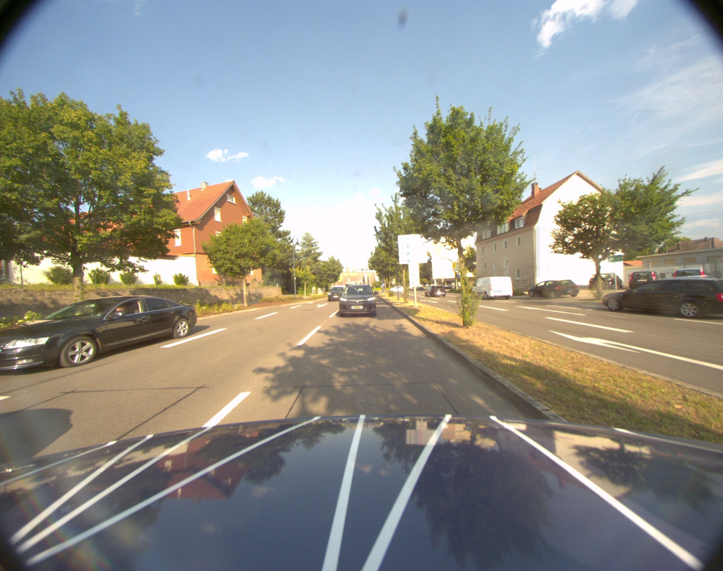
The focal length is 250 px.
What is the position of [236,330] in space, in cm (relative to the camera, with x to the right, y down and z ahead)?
(-515, 173, 1038)

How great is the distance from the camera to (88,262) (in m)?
10.2

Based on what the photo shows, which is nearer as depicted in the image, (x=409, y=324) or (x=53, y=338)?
(x=53, y=338)

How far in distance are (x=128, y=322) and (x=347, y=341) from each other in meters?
5.76

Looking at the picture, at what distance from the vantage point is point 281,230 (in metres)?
38.2

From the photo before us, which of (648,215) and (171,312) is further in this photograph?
(648,215)

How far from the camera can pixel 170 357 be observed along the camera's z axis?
6562mm

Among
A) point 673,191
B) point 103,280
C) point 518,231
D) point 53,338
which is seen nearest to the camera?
point 53,338

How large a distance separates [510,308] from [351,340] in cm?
1126

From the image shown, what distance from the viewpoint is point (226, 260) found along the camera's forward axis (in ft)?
60.8

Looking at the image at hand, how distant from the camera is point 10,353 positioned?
15.4 ft

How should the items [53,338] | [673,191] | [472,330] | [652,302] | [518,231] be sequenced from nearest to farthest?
[53,338]
[472,330]
[652,302]
[673,191]
[518,231]

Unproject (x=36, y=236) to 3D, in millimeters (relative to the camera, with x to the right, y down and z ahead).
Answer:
(-10271, -1640, 7985)

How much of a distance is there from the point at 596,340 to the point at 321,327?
28.9 feet

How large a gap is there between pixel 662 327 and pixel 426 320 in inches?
289

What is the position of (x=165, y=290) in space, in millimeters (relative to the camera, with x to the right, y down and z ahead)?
(-15716, 180, 20258)

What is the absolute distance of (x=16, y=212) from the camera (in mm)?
8963

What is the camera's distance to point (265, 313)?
17018 millimetres

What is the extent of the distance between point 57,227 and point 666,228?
26881mm

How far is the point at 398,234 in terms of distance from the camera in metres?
17.2

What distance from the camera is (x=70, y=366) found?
529cm

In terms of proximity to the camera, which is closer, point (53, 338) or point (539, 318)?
point (53, 338)

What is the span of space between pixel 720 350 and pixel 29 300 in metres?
26.5
